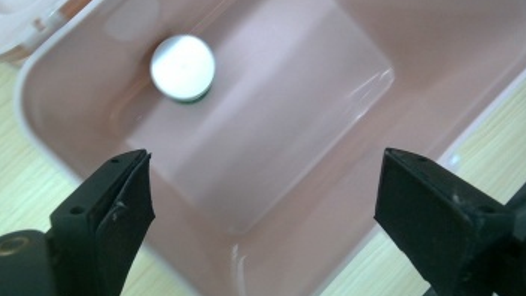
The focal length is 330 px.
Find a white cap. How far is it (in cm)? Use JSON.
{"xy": [183, 69], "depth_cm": 20.5}
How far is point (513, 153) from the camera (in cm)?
29.1
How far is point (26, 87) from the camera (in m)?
0.133
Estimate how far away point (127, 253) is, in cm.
8.2
